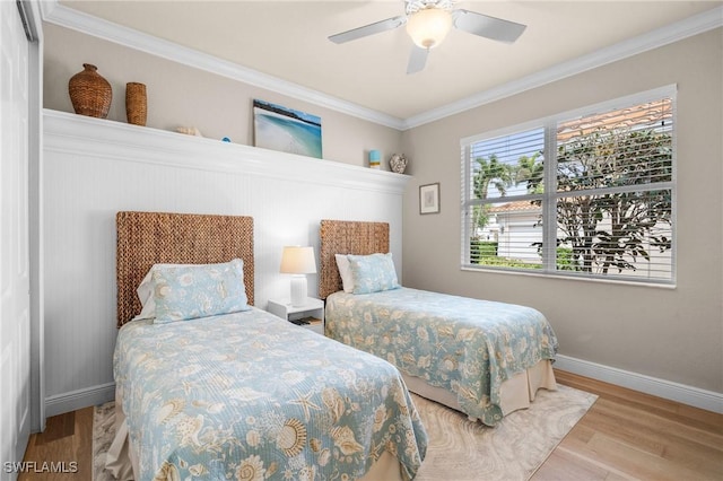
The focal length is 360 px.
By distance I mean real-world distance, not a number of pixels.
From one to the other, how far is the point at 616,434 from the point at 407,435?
148 centimetres

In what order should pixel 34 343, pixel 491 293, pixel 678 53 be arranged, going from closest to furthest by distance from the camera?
pixel 34 343, pixel 678 53, pixel 491 293

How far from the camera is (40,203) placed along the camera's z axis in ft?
6.91

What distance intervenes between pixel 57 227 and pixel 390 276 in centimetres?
272

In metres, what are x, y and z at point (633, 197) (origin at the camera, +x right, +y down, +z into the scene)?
(2.14, -0.34, 2.86)

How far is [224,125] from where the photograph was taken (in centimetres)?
319

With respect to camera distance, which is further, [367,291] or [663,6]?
[367,291]

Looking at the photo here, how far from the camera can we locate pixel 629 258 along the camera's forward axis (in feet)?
9.44

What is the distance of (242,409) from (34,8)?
2.28m

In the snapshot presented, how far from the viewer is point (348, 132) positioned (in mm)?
4133

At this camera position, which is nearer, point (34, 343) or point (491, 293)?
point (34, 343)

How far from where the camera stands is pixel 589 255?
122 inches

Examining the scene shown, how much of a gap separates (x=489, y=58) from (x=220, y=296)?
2.84 m

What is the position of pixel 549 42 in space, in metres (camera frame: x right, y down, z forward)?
(1.44, -1.51, 2.77)

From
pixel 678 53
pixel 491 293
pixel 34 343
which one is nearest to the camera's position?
pixel 34 343

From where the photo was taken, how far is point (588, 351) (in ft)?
10.2

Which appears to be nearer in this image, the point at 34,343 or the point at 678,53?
the point at 34,343

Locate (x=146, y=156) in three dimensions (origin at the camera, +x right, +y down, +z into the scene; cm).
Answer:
(-161, -63, 273)

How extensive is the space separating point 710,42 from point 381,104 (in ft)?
8.84

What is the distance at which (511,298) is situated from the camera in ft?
11.8

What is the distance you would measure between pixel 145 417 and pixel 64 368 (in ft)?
5.38

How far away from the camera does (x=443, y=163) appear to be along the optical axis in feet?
13.8

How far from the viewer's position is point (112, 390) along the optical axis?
2.61 metres
